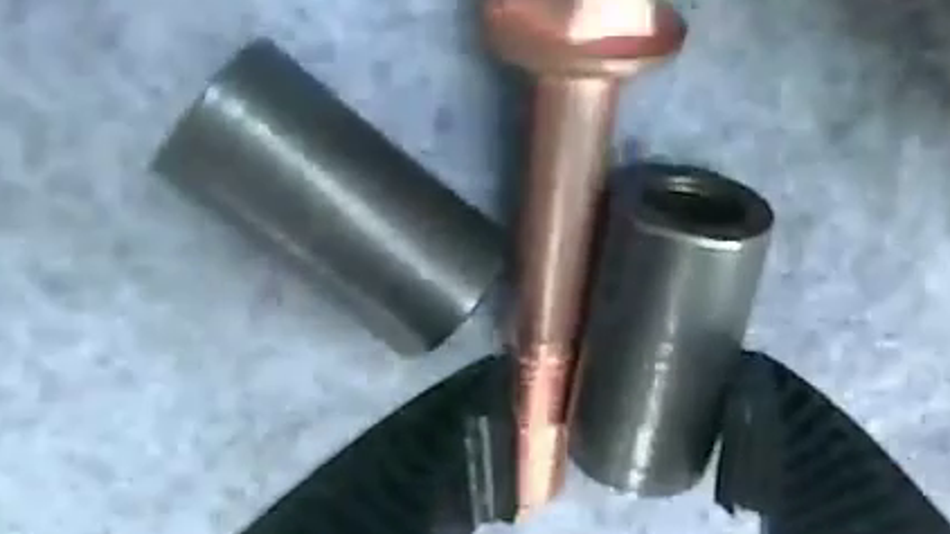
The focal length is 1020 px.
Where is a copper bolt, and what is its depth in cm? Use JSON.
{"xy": [561, 185], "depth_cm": 12.4}
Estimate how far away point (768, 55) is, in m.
0.12
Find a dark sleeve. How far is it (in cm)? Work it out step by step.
Pixel: (671, 334)
Endpoints: (635, 491), (697, 168)
Size in the image = √((697 - 635)² + (491 - 168)²) = 329 px
Physical size ≈ 4.2 cm
Depth = focal length · physical size / size in the image = 1020 · 4.2 / 329 = 13.0 cm
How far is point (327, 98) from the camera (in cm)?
12.3
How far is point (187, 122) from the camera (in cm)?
11.7
